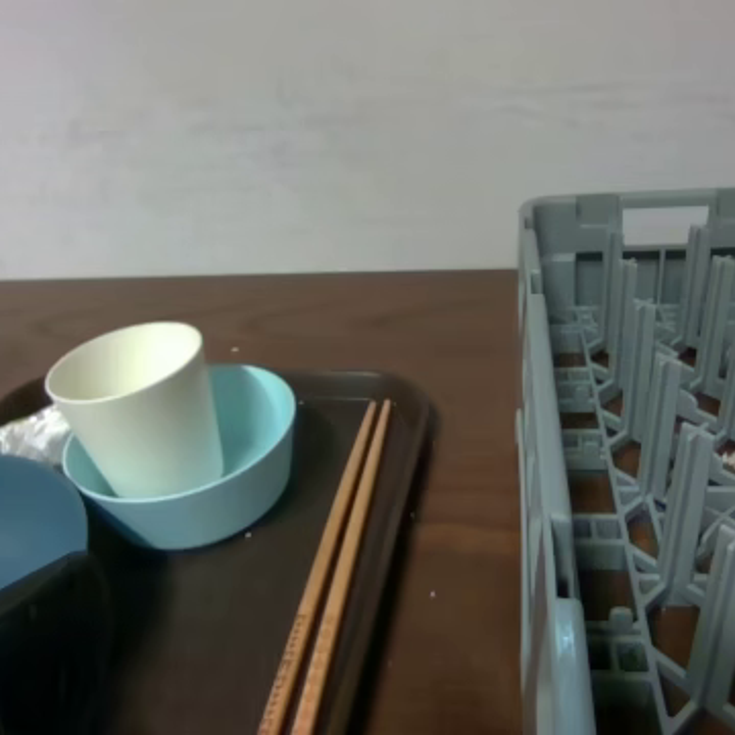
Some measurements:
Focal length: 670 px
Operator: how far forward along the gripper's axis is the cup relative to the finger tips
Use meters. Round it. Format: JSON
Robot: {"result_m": 0.20}
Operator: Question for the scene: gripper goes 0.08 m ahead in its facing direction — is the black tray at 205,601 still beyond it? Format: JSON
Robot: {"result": true}
